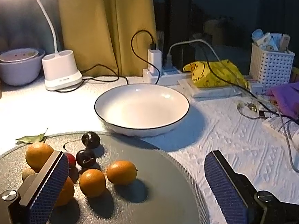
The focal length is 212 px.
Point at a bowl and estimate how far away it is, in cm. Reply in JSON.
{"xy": [141, 108], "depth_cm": 42.4}
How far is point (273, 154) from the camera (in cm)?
28.1
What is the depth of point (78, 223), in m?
0.20
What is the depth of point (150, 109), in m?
0.42
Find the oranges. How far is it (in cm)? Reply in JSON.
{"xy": [121, 172], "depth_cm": 23.8}
